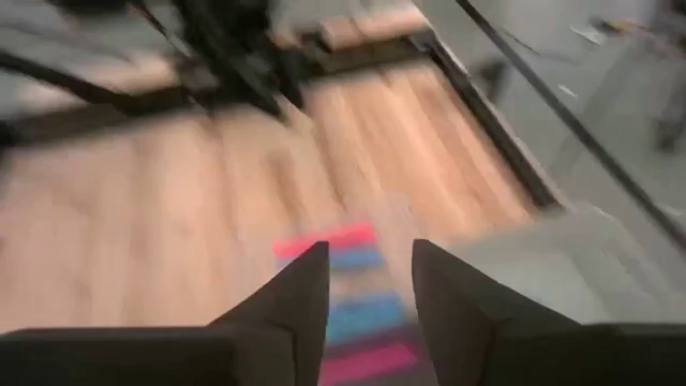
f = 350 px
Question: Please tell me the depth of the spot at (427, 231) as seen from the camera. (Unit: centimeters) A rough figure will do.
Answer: 45 centimeters

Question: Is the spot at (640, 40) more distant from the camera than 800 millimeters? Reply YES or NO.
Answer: YES

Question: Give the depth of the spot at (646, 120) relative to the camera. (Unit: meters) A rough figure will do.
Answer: 1.70 meters

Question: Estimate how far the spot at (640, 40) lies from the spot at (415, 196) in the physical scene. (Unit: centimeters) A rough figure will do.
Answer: 246 centimeters

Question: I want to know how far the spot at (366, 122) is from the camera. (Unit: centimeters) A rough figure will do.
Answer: 55 centimeters

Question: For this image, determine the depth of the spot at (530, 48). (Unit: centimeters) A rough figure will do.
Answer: 205 centimeters

